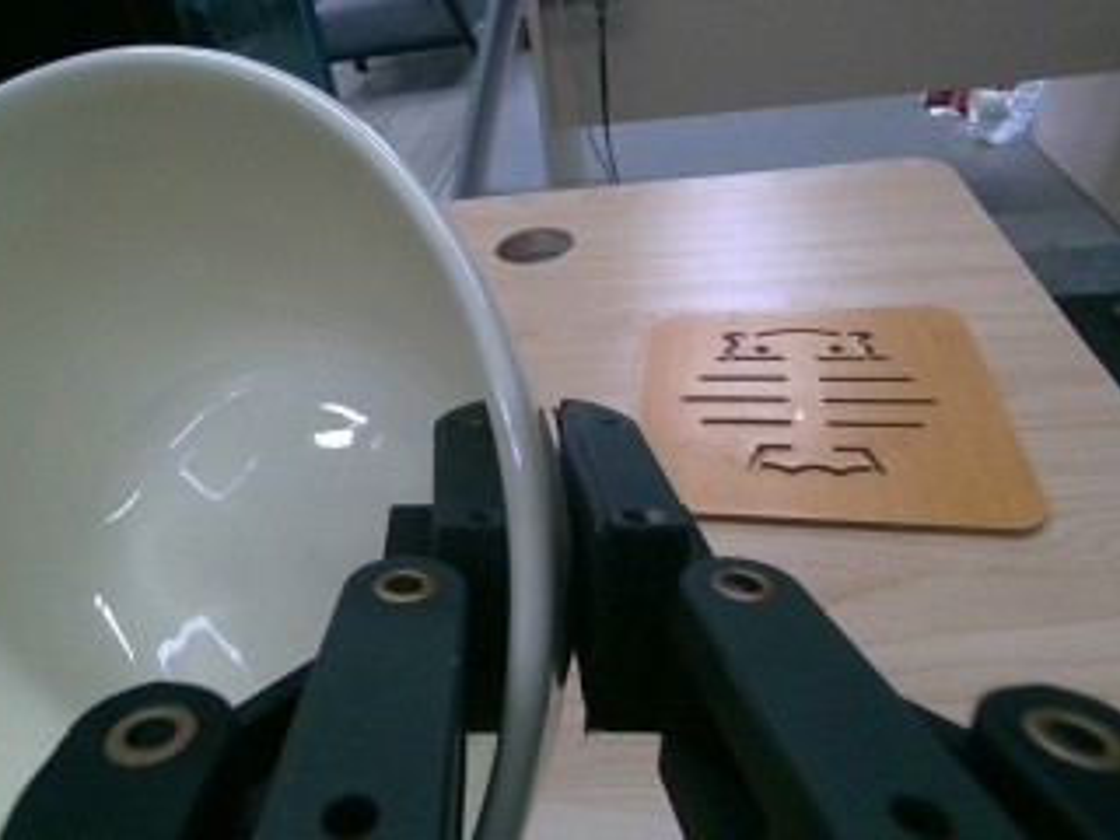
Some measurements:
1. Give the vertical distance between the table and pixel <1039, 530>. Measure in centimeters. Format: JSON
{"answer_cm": 0.0}
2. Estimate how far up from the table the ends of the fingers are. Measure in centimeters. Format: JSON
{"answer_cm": 13.8}
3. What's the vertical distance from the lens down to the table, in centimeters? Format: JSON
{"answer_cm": 21.2}
